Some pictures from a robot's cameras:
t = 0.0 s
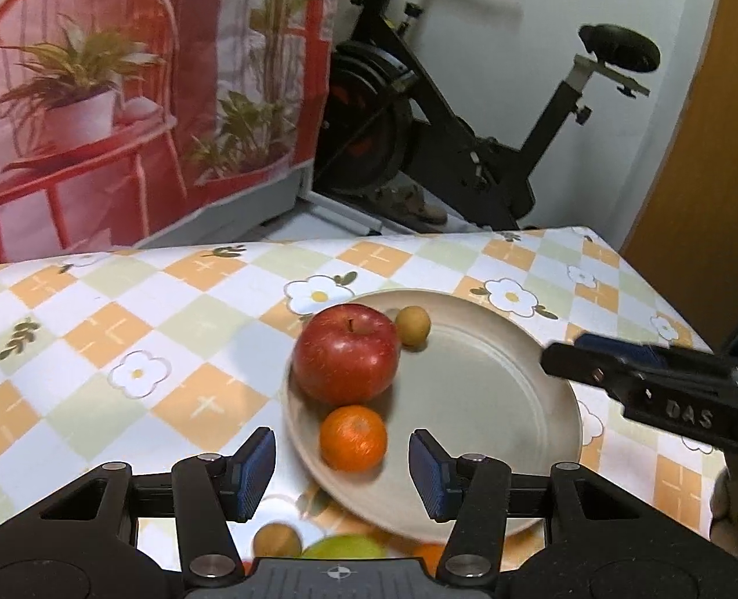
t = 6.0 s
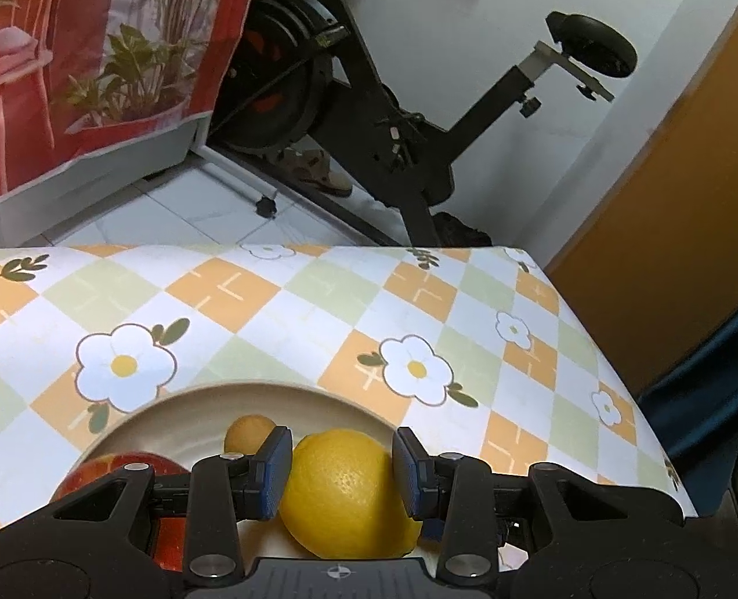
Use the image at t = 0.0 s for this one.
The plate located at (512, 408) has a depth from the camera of 28.7 cm.
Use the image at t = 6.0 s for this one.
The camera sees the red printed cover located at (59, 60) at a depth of 51.0 cm.
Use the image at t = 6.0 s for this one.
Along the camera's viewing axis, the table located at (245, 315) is 25.6 cm out.
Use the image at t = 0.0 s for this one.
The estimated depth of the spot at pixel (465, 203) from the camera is 123.3 cm.
